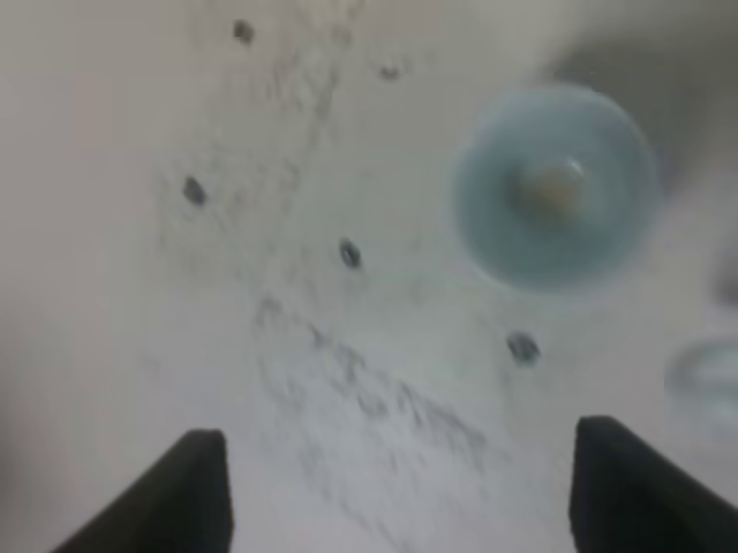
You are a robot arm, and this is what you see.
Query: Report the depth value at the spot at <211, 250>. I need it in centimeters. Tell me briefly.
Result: The spot at <211, 250> lies at roughly 28.1 cm from the camera.
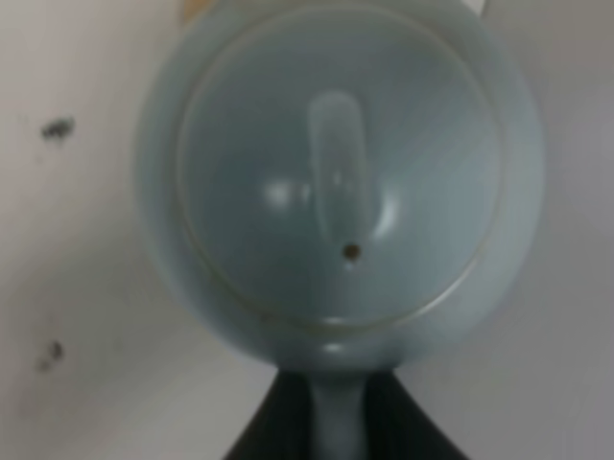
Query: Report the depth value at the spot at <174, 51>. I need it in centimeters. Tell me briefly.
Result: The spot at <174, 51> lies at roughly 18.9 cm from the camera.
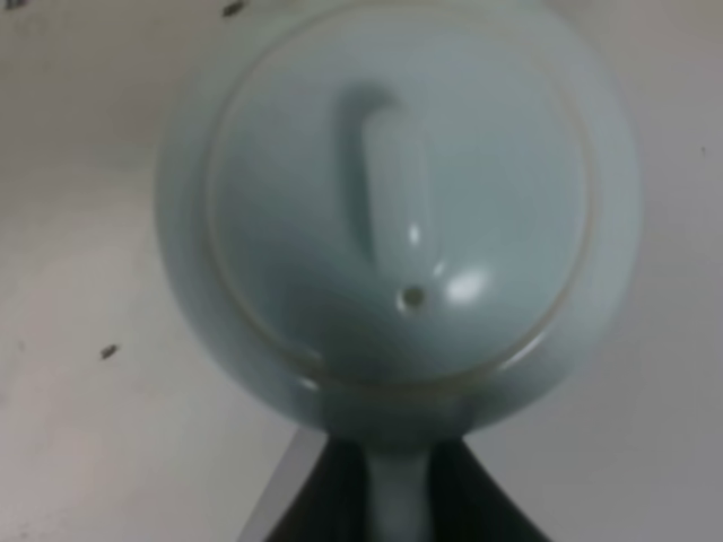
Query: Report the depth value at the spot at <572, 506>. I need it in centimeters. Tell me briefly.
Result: The spot at <572, 506> lies at roughly 45.8 cm from the camera.
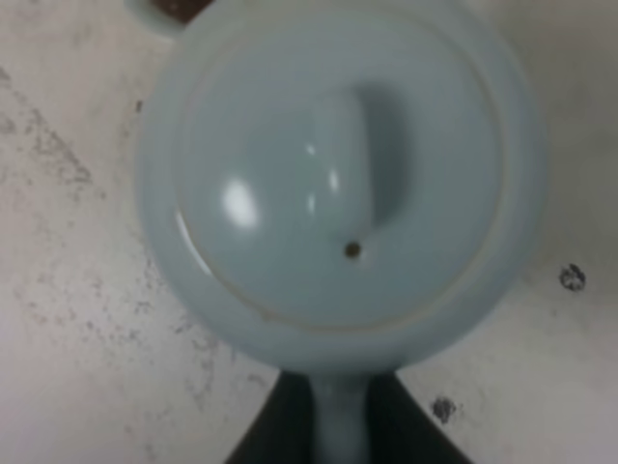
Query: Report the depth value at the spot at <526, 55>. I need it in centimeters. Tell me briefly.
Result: The spot at <526, 55> lies at roughly 22.3 cm from the camera.
